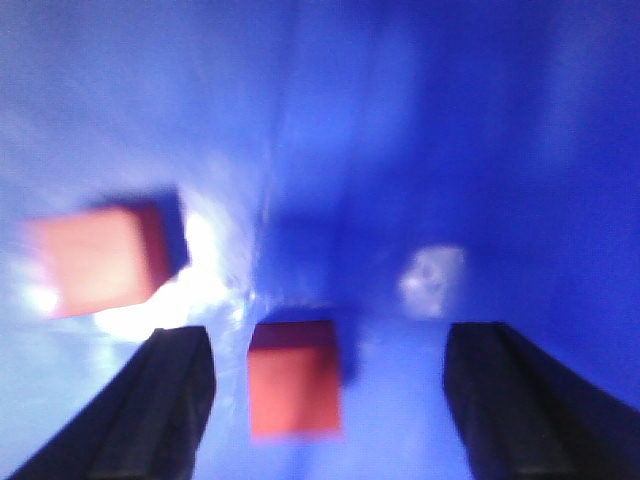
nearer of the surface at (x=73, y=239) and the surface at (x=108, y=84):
surface at (x=73, y=239)
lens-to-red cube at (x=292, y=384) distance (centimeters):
20
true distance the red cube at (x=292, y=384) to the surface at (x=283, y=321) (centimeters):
4
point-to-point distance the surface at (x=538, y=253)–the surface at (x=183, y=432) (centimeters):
20
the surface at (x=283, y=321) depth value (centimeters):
24
